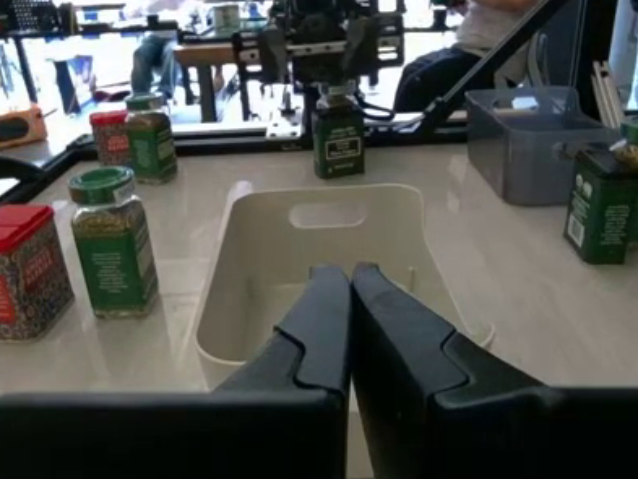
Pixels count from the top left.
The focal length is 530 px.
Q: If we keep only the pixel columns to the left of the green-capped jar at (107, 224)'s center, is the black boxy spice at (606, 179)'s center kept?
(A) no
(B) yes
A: (A)
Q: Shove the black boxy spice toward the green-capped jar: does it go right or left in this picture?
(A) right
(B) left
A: (B)
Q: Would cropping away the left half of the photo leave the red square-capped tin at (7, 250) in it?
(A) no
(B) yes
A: (A)
